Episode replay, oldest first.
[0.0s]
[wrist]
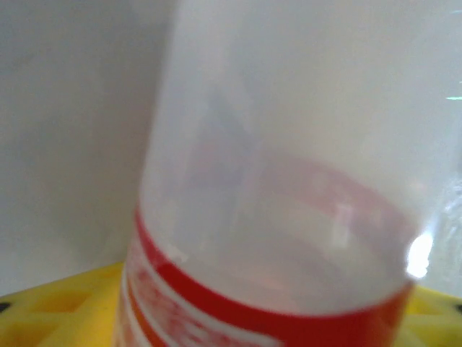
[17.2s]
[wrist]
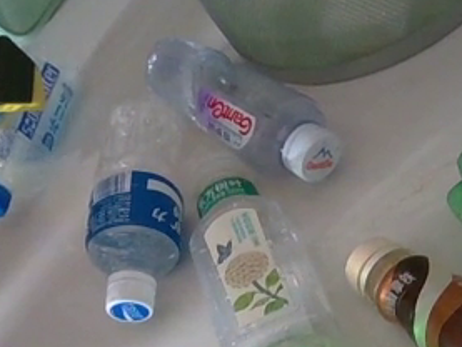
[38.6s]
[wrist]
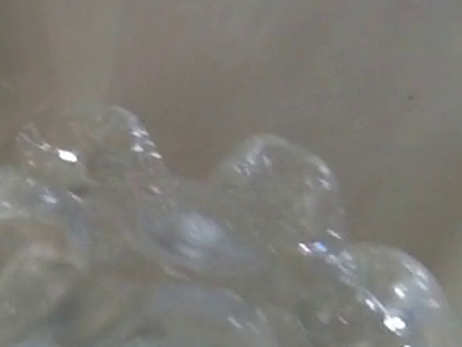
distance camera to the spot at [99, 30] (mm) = 98
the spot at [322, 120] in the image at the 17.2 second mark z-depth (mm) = 425
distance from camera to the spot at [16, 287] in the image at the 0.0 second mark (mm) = 105
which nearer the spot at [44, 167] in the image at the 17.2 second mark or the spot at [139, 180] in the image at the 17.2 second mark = spot at [139, 180] in the image at the 17.2 second mark
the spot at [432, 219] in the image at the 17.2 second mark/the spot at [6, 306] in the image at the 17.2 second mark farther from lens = spot at [6, 306] in the image at the 17.2 second mark
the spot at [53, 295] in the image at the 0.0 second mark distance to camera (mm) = 70
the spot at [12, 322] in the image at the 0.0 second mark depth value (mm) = 58
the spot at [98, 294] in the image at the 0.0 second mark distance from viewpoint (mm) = 69
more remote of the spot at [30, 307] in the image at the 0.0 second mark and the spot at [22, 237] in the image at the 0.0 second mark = spot at [22, 237] in the image at the 0.0 second mark
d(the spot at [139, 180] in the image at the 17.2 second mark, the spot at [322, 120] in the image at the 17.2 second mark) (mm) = 120
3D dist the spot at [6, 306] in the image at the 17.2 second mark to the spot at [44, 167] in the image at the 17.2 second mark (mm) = 138
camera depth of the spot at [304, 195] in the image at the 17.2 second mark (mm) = 428
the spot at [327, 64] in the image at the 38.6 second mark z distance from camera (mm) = 93
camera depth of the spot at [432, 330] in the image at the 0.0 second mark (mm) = 59
